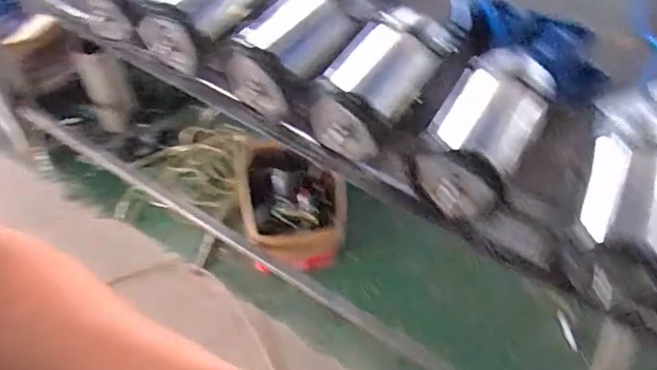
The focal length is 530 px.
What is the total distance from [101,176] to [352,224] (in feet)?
2.773

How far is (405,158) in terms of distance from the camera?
78.5 cm

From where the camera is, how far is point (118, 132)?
186.6cm

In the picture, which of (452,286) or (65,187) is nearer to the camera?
(452,286)

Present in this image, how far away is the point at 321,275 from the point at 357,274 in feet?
0.358

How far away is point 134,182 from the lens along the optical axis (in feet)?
5.405

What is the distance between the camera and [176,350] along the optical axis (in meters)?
0.380

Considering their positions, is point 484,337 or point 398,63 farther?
point 484,337

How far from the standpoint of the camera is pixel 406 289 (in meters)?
1.594

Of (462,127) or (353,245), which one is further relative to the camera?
(353,245)

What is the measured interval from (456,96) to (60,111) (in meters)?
1.564

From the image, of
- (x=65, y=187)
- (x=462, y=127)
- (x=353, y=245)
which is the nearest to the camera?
(x=462, y=127)

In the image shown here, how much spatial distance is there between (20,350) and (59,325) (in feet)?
0.087

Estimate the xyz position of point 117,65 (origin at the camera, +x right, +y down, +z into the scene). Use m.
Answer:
(-0.688, -0.391, 1.712)

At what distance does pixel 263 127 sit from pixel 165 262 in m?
0.883

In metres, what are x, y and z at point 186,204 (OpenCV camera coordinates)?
(-0.431, 0.059, 1.591)

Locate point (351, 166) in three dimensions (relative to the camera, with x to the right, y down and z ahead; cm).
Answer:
(3.6, -2.9, 83.4)

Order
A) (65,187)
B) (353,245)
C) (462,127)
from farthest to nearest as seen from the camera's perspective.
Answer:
1. (65,187)
2. (353,245)
3. (462,127)

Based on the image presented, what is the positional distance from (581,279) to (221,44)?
2.076 ft

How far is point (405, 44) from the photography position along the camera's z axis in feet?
2.659

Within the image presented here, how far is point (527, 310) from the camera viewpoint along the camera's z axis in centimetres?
153.7

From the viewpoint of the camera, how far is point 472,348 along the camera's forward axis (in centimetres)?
156.4

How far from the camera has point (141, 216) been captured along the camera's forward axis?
1.645 meters
